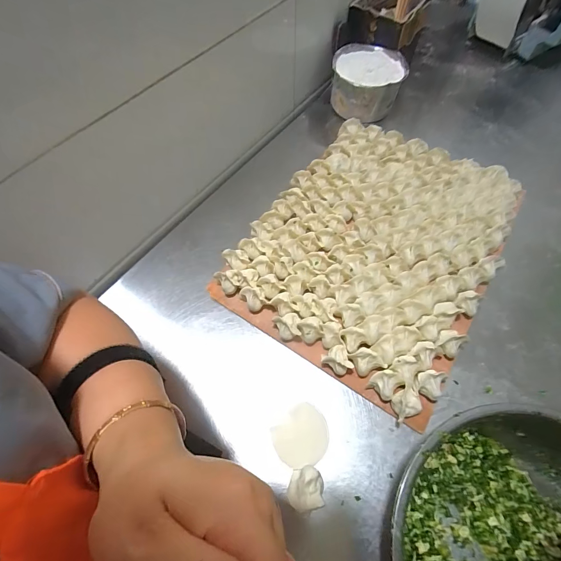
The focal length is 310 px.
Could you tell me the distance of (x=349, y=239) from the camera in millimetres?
491

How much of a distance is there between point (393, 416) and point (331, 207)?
32.6 centimetres

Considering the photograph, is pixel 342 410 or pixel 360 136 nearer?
pixel 342 410

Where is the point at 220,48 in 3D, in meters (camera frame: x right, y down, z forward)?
(-0.106, -0.410, 0.562)

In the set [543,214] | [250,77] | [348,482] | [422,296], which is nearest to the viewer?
[348,482]

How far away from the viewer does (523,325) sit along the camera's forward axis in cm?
45.2

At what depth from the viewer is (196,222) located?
1.851 feet

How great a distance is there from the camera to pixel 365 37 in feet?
2.176

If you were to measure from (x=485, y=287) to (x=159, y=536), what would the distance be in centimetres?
50.3

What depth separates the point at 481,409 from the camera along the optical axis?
0.398 meters

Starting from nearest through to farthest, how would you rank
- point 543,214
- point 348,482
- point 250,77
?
1. point 348,482
2. point 543,214
3. point 250,77

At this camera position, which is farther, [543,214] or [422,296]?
[543,214]

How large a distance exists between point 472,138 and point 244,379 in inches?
25.94

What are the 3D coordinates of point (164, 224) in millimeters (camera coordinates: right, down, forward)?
(-199, -96, 543)

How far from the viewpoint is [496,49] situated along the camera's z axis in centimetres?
77.6

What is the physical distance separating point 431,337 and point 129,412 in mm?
367

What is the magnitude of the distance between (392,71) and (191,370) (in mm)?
665

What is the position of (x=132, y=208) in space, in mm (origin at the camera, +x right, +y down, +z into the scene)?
(-236, -114, 501)

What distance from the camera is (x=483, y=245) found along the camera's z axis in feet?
1.555

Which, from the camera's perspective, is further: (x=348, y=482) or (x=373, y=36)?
(x=373, y=36)

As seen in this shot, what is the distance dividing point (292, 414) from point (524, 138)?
28.57 inches

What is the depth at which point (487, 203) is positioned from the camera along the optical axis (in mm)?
512

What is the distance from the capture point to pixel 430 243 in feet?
1.565
